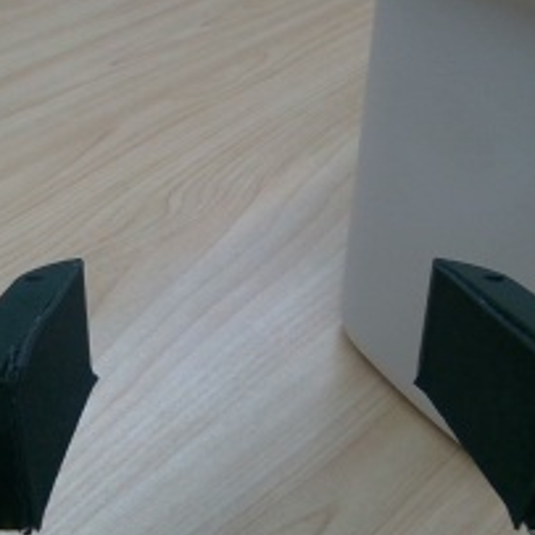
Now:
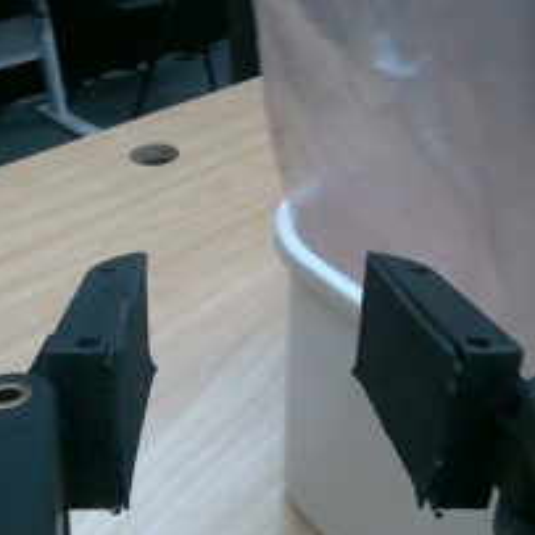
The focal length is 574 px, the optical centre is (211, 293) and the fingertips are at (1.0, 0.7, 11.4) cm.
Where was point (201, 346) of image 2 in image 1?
[233, 172]
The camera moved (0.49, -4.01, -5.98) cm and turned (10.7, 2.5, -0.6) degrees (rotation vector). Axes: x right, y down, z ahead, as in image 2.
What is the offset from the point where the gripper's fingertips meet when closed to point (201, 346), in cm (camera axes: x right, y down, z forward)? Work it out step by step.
In image 1: (233, 172)
Lens distortion: small
Without the rotation = (233, 172) rotated by (-10.7, -2.5, 0.6) degrees = (208, 281)
Parallax in y = 281 − 346 = -65 px
Pixels from centre = 281 − 293 = -12 px
Depth = (focal length × move down − pixels from centre × move ahead) ÷ parallax = (574 × (-4.01) − (-12) × (-5.98)) ÷ (-65) = (-2301.74 − 71.76) ÷ (-65) = -2373.5 ÷ (-65) = 36.5 cm
Right of the camera = (x − centre x) × depth ÷ focal length = (201 − 211) × 36.5 ÷ 574 = -0.6 cm
Down from the camera = (y − centre y) × depth ÷ focal length = (346 − 293) × 36.5 ÷ 574 = 3.4 cm
From the fingertips = (right, down, depth) − fingertips = (-0.6, 3.4, 36.5) − (1.0, 0.7, 11.4) = (-1.6, 2.7, 25.1) cm
Between the fingers? no
